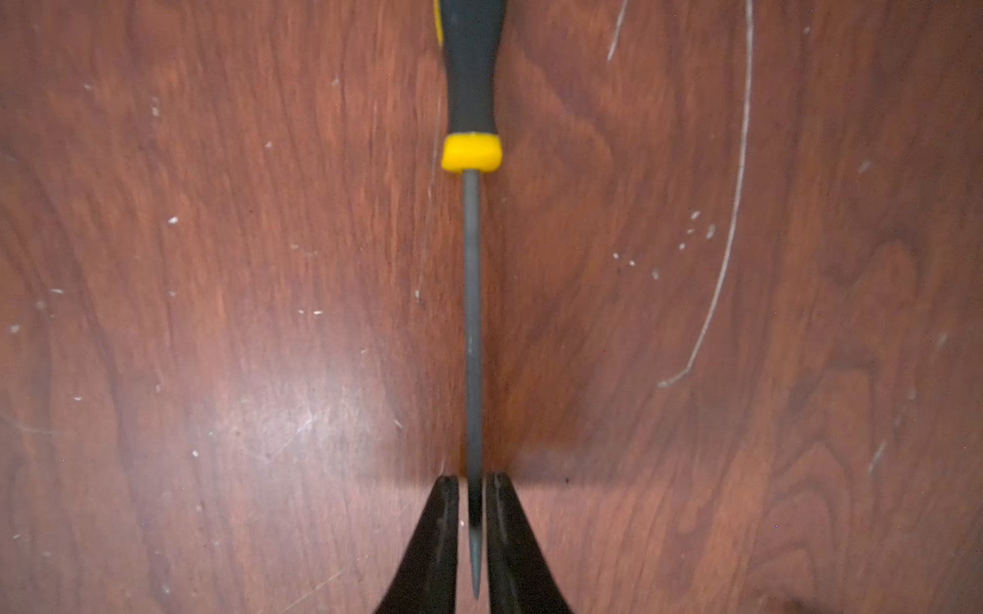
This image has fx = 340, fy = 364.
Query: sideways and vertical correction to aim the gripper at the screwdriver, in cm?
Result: left by 0.1 / up by 8.1
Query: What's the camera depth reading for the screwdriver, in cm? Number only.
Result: 7.3
